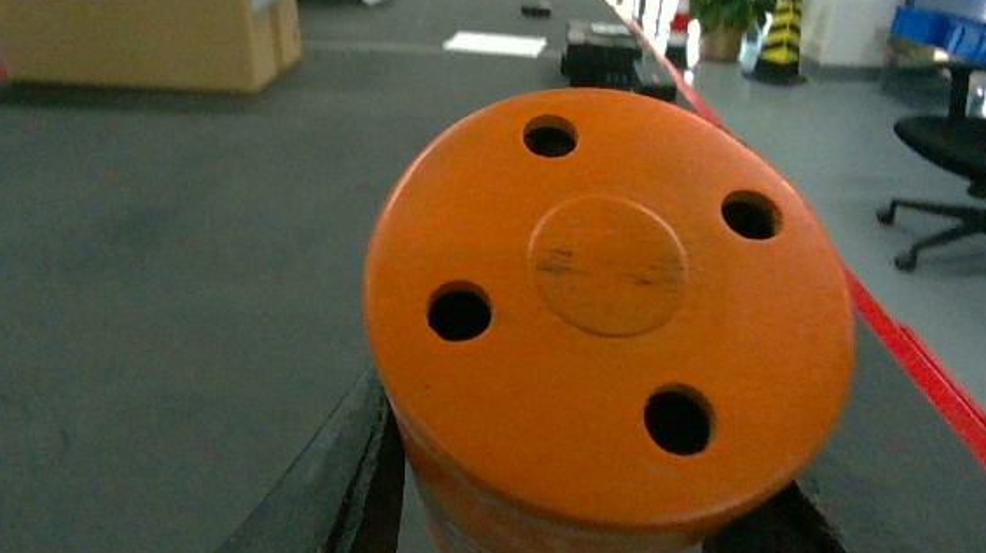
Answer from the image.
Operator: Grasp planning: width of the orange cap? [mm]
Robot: 46 millimetres
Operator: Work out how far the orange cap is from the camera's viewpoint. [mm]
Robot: 65 millimetres
